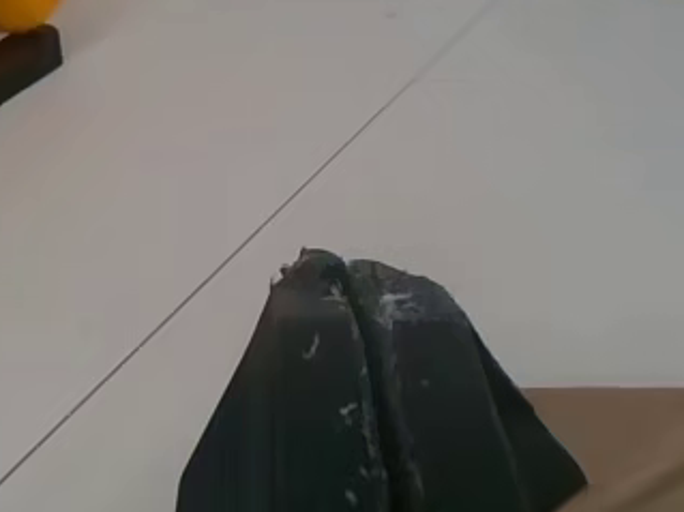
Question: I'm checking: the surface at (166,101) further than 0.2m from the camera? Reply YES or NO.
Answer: YES

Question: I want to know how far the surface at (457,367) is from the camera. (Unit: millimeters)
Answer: about 71mm

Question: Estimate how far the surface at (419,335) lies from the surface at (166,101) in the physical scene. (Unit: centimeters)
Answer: about 37.5cm

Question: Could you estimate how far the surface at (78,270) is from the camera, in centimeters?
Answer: about 33.6cm

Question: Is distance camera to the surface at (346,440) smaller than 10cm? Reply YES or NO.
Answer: YES

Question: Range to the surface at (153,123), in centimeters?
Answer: about 41.3cm

